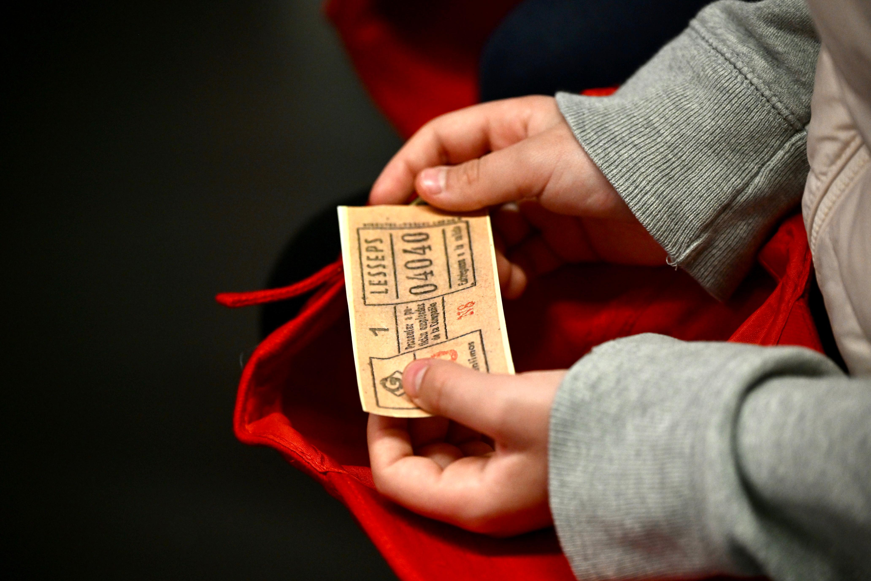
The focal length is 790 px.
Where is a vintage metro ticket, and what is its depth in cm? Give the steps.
Pixel: (419, 296)
Endpoints: (415, 205), (422, 416)
Apparent size = sqrt((422 - 415)^2 + (416 - 205)^2) = 211 px
Physical size ≈ 7.6 cm
Depth = focal length * physical size / apparent size = 790 * 7.6 / 211 = 28.5 cm
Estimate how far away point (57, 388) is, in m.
0.43
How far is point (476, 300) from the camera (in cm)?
28.5
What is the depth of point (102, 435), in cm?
42.0
